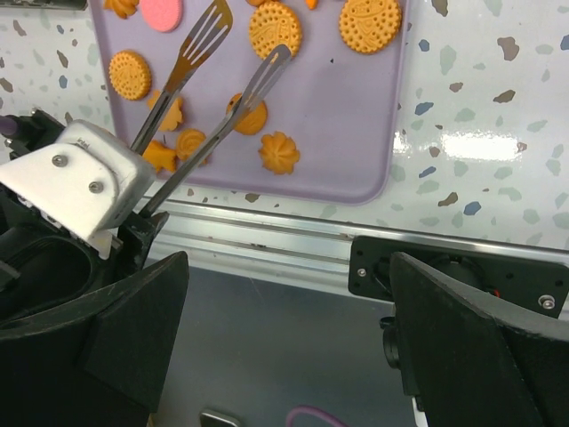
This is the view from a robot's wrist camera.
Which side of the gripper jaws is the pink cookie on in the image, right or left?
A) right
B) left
B) left
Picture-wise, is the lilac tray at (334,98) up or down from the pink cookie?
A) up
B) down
B) down
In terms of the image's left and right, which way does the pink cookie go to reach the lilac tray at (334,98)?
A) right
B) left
A) right
